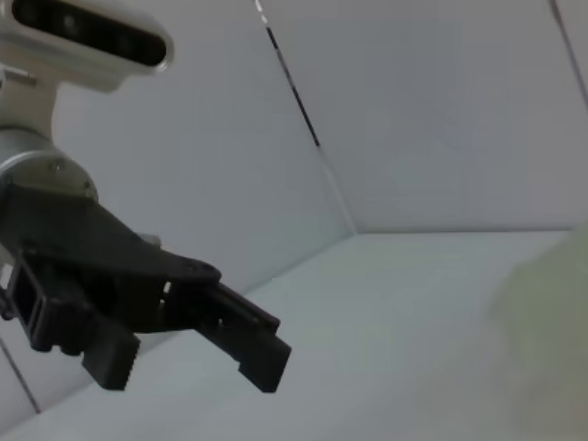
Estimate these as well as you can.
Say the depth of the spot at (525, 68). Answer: Close to 71.7 cm.
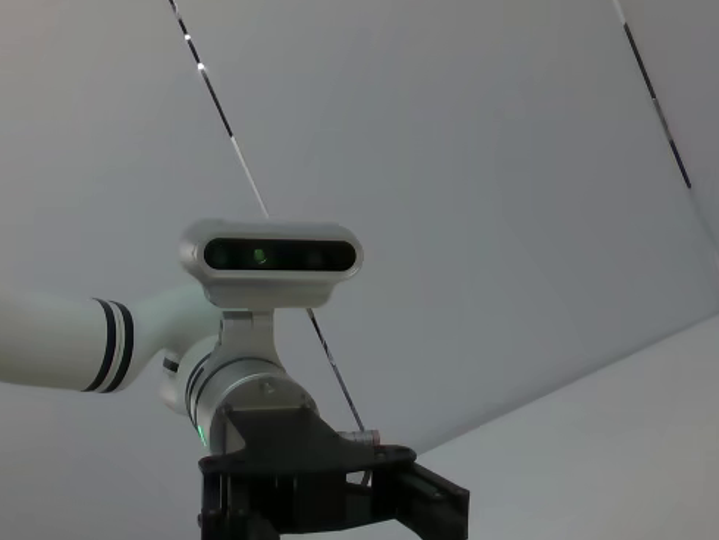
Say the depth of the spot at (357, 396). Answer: Close to 88.6 cm.
